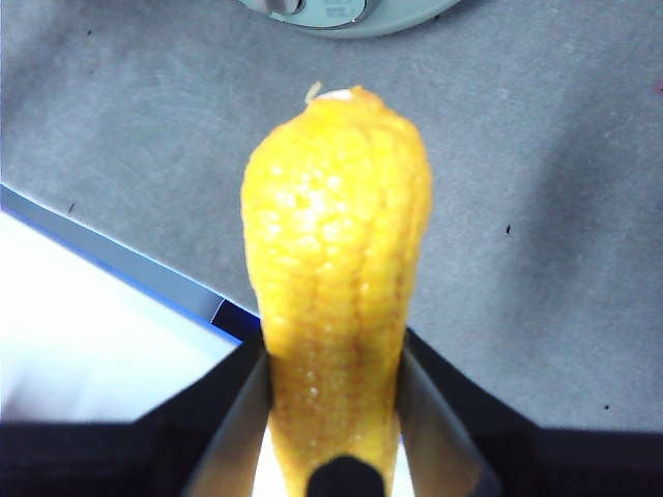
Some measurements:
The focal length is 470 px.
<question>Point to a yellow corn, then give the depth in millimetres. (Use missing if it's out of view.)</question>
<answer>(337, 268), 95 mm</answer>
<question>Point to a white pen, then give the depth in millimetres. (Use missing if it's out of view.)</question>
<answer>missing</answer>
